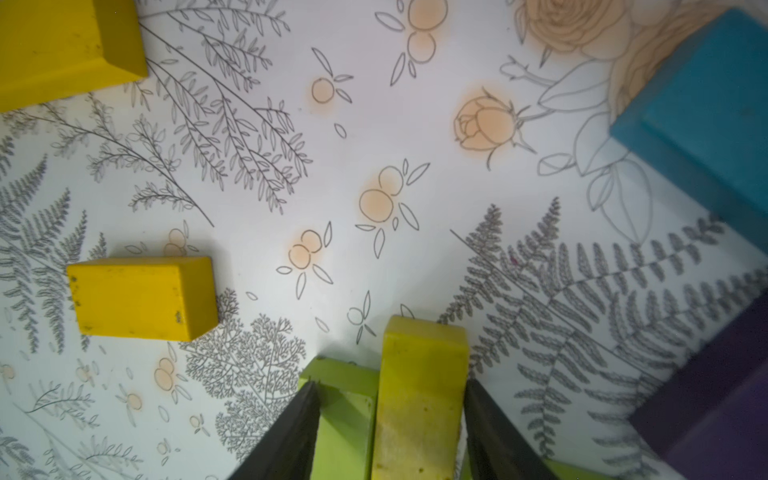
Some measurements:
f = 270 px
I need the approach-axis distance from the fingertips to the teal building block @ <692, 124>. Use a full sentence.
For the fingertips to be even with the teal building block @ <692, 124>, the arm must advance 1.0 cm.
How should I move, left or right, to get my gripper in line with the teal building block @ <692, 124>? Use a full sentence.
The lateral correction needed for the teal building block @ <692, 124> is to the right.
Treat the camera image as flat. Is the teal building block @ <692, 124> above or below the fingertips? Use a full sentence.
The teal building block @ <692, 124> appears above the fingertips in the camera image.
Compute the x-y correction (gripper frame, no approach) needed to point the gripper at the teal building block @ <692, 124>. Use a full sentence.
The in-plane displacement from the gripper axis to the teal building block @ <692, 124> amounts to 7.5 cm to the right and 8.3 cm up.
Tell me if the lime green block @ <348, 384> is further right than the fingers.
no
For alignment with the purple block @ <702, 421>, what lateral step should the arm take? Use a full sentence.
The side offset from the fingertips to the purple block @ <702, 421> works out to 8.8 cm to the right.
